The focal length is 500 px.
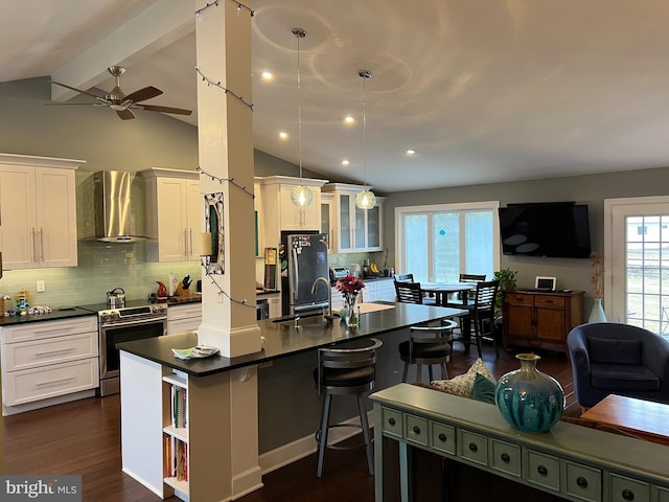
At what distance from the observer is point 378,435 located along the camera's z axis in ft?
7.29

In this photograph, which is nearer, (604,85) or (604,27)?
(604,27)

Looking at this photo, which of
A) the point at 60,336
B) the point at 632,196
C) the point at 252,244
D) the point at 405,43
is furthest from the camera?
the point at 632,196

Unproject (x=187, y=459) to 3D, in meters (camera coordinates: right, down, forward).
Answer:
(-0.86, 1.23, 2.93)

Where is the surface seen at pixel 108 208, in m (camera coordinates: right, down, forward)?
(-2.48, -0.46, 5.47)

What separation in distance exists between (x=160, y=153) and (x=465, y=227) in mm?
4622

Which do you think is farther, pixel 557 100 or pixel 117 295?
pixel 117 295

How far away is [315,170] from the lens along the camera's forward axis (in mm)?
8180

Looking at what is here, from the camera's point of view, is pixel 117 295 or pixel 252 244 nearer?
pixel 252 244

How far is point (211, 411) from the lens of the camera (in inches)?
118

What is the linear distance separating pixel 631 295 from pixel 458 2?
15.2 feet

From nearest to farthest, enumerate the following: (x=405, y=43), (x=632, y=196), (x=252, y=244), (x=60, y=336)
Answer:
(x=252, y=244) → (x=405, y=43) → (x=60, y=336) → (x=632, y=196)

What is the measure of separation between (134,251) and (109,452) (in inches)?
111

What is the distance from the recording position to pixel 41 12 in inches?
139

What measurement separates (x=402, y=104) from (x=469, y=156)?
5.50 feet

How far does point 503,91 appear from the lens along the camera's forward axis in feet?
14.9

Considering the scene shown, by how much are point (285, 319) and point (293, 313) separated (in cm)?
251

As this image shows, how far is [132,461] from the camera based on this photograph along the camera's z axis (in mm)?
3361

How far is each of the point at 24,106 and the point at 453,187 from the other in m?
5.80

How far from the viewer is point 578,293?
6.40m

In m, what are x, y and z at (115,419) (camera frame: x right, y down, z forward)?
(-1.97, 1.52, 4.48)

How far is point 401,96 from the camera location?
4953 millimetres

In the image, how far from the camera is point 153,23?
3.94 m
